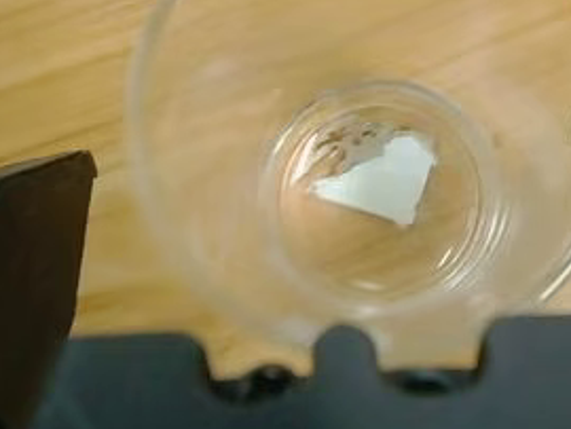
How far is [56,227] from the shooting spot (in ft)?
0.350

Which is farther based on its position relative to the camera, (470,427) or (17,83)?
(17,83)

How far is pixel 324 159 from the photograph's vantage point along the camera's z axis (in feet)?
0.544

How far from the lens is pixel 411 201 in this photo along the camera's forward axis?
16.3cm

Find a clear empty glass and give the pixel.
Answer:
(379, 102)

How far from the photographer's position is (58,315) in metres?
0.105

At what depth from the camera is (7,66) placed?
0.626 ft

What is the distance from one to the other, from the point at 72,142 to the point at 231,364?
78mm

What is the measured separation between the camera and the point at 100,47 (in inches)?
7.37

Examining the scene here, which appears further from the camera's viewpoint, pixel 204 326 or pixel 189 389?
pixel 204 326

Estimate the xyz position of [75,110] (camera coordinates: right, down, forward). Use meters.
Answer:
(-0.060, -0.030, 0.185)

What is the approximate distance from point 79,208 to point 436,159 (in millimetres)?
91

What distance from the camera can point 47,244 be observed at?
0.339ft

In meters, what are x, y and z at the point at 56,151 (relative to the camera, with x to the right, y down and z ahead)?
(-0.065, -0.018, 0.185)

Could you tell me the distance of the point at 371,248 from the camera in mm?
164
